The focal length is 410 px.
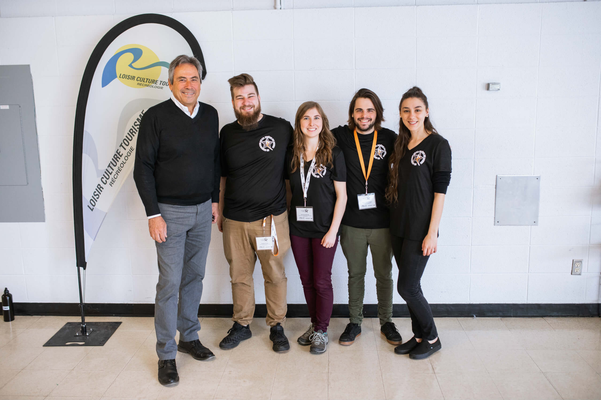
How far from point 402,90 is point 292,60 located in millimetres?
855

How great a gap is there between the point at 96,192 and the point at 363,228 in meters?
1.99

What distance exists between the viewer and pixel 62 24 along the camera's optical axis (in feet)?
10.2

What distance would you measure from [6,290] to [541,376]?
396 cm

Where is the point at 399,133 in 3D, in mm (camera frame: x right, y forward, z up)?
(640, 2629, 431)

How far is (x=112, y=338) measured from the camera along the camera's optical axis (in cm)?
303

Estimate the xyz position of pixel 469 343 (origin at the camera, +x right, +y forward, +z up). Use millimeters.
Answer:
(1187, 2859, -1011)

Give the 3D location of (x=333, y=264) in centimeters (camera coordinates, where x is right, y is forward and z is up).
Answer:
(26, 324, -52)

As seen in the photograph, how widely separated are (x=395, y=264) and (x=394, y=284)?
0.16m

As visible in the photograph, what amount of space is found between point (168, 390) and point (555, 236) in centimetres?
300

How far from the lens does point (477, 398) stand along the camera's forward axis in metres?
2.27

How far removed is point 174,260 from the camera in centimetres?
254

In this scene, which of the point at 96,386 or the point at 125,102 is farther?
the point at 125,102

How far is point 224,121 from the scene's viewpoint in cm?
315

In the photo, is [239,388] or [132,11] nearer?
[239,388]

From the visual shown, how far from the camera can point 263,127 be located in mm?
2717

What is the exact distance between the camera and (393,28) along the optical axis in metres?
2.99

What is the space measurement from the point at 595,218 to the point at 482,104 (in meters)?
1.26

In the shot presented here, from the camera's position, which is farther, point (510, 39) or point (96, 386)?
point (510, 39)

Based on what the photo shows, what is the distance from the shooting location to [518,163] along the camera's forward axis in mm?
3090

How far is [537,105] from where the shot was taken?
304 cm
